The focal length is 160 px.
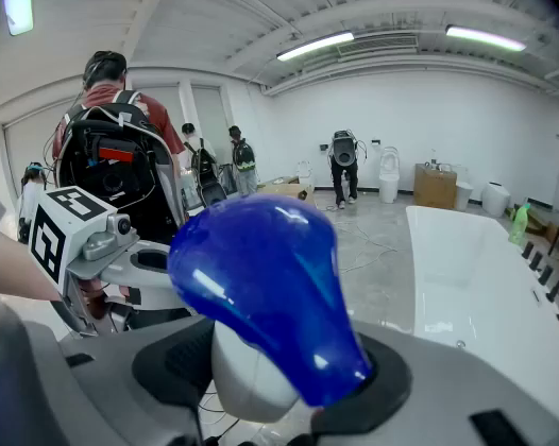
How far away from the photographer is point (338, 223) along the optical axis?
7.257 ft

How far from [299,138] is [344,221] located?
2529mm

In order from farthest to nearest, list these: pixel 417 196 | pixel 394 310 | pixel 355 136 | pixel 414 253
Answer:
pixel 355 136
pixel 417 196
pixel 394 310
pixel 414 253

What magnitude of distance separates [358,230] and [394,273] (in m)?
0.818

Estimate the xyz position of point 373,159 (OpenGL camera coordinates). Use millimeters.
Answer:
(1993, 1366, -3079)

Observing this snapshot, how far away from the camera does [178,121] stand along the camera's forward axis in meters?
2.096

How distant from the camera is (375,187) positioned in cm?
326.5

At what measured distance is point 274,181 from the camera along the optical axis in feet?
9.913

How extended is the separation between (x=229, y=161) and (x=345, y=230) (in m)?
2.459

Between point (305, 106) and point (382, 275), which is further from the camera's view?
point (305, 106)

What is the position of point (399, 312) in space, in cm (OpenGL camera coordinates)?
(83.7, -59.9, -86.6)

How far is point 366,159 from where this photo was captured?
3.162 metres

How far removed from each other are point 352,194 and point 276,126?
261.1 centimetres

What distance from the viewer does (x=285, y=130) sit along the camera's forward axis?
12.351 ft

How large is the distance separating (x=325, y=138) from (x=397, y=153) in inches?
61.27

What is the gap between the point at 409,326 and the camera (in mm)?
754

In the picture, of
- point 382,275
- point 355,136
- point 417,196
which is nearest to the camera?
point 382,275

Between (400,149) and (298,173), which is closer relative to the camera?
(400,149)

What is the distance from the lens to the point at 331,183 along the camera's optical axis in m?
3.748

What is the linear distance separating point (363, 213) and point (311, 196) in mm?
1280

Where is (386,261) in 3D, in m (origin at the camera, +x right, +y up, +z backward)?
(1.019, -0.351, -1.345)

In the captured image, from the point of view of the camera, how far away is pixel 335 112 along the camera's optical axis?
10.063 feet

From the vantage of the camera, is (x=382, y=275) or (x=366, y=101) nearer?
(x=382, y=275)
